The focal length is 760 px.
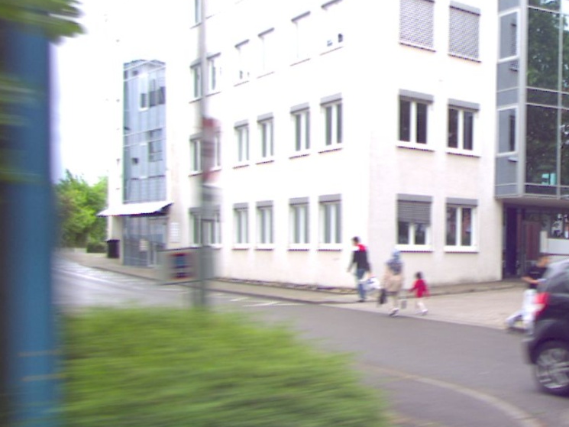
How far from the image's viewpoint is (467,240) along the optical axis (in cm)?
2791

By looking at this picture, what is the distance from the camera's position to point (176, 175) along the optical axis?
37817mm

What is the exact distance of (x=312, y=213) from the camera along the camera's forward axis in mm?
26944

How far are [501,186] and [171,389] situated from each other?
23.3 meters

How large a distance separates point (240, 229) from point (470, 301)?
14.3 metres

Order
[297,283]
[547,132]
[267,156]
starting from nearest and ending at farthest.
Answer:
[297,283], [267,156], [547,132]

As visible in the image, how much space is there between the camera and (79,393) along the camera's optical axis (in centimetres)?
477

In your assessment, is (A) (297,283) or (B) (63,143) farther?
(A) (297,283)

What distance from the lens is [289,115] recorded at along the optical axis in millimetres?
28656

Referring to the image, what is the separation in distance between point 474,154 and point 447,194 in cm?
187

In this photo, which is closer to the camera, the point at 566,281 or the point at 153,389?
the point at 153,389

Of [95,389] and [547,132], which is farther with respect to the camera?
[547,132]

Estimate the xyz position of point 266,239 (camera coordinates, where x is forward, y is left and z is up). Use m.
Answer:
(30.05, 0.58, -0.98)

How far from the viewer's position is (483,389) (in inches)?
310

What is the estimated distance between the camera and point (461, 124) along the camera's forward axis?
3138cm

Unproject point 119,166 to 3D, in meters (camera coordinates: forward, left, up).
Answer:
(62.94, 12.29, 3.36)

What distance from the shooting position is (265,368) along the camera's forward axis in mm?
5236

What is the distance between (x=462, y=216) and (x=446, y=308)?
1005cm

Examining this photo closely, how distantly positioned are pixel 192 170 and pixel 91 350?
101 ft

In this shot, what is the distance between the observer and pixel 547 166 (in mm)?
31874

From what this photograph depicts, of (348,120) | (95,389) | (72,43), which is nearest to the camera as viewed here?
(72,43)

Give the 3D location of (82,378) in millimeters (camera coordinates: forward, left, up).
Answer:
(5242, 1276, -1043)

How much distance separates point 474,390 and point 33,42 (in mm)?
5289
